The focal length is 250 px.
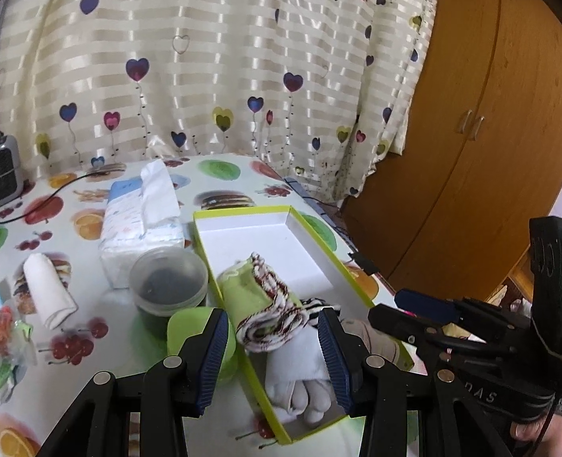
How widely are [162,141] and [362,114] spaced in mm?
707

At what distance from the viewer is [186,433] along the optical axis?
0.424 feet

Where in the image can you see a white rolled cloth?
(49,295)

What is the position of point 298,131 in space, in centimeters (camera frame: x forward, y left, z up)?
(79.3, -6.2, 33.2)

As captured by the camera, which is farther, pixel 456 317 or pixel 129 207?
pixel 129 207

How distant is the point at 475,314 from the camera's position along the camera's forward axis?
137 mm

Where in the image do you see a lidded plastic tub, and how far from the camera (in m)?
(169, 279), 0.180 m

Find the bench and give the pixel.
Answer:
[232, 171]

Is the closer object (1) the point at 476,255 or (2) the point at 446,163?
(1) the point at 476,255

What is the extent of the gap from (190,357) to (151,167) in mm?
271

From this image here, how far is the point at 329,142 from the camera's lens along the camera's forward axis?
0.88 metres

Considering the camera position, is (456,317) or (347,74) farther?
(347,74)

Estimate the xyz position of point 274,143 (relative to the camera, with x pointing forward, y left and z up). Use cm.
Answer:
(78.0, 2.0, 28.1)

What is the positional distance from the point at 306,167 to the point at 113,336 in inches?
32.76

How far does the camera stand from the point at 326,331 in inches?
3.86

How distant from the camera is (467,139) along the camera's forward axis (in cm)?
64.2

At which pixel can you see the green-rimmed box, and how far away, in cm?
(259,231), 35.4 cm

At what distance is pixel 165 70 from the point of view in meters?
0.46

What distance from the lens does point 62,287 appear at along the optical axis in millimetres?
176

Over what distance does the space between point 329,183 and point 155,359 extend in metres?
0.98

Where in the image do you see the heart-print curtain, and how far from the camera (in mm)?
[212,59], 505 mm

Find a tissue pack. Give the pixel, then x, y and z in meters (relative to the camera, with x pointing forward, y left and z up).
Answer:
(141, 219), at (0.208, 0.133, 0.011)

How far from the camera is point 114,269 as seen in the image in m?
0.20
